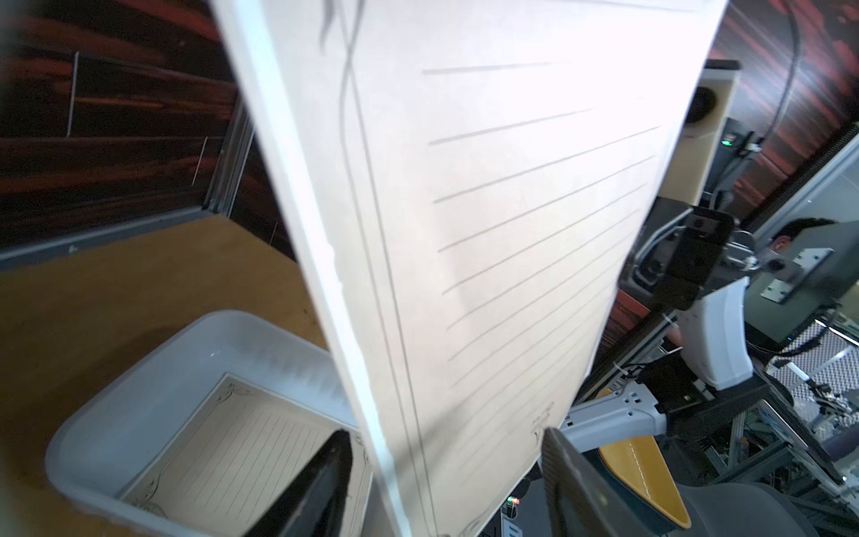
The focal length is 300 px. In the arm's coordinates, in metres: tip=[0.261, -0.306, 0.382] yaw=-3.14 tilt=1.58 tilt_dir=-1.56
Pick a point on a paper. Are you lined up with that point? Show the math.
Paper: at (466, 133)
Where the gripper would land if lowered vertically: (396, 495)
Error right in the picture ≈ -0.037 m (measured parallel to the ground, though from here the point appears right of the landing spot)
Error up in the picture ≈ 0.006 m
Picture right, in the arm's axes = (cos(yaw), sin(yaw)) = (cos(-3.14), sin(-3.14)) = (-1.000, -0.002)
Picture up, in the arm's axes = (-sin(yaw), cos(yaw)) = (0.002, -1.000)
Move = error right × picture right + error up × picture up = -0.037 × (-1.000, -0.002) + 0.006 × (0.002, -1.000) = (0.037, -0.006) m
New position = tip + move = (0.261, -0.306) + (0.037, -0.006) = (0.298, -0.312) m
Distance to move = √(0.037² + (-0.006)²) = 0.037 m
Lined up (within 0.02 m)? 0.037 ≥ 0.02, so no
